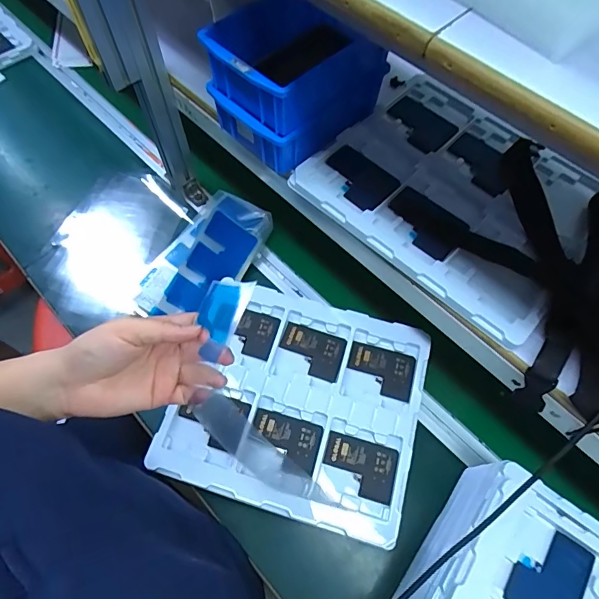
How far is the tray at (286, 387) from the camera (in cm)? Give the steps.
Endpoints: (166, 411), (406, 490)
Real size ≈ 33.9 cm
Apparent size = √((406 − 166)² + (490 − 411)²) = 253 px
Focal length ≈ 420 px
Depth = focal length × real size / apparent size = 420 × 33.9 / 253 = 56.3 cm
